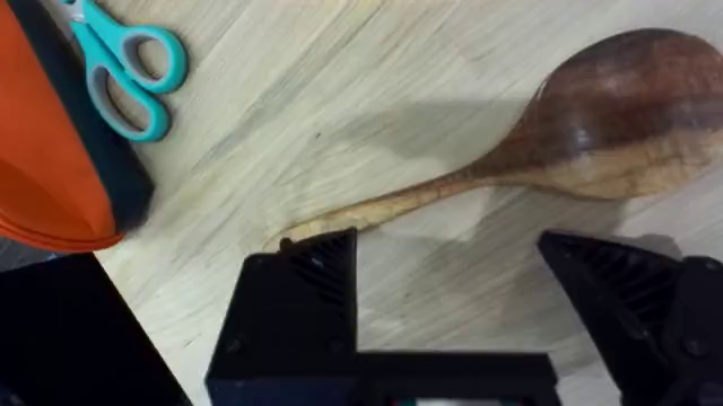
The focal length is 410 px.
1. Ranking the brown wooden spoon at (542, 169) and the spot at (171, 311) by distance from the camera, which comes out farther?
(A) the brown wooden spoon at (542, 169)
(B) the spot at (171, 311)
B
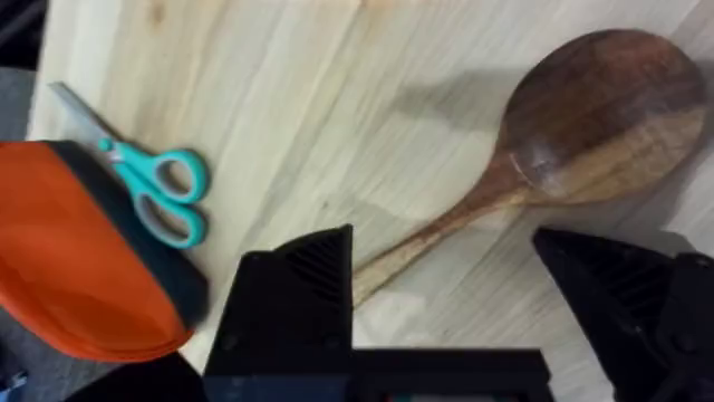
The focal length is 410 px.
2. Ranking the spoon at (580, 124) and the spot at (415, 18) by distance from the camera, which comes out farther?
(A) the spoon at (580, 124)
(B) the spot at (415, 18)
B
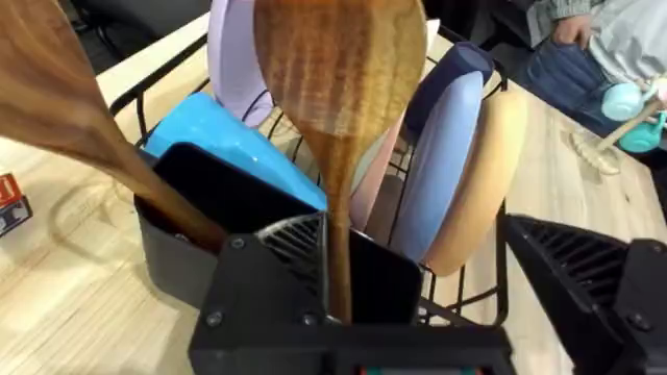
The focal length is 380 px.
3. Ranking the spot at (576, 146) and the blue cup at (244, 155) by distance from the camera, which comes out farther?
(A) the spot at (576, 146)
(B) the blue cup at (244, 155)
A
